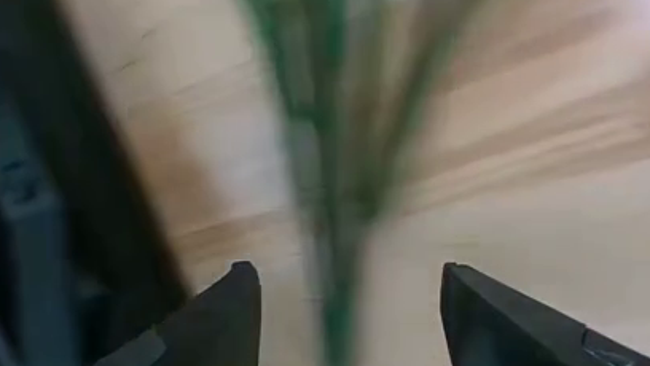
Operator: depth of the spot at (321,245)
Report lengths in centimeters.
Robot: 12.4 cm.
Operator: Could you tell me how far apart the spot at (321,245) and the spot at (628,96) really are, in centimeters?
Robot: 7.0 cm.
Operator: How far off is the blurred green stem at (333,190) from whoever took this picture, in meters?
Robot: 0.117 m.
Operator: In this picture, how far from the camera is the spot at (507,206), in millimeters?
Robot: 108 mm.
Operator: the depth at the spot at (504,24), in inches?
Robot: 3.8 in.
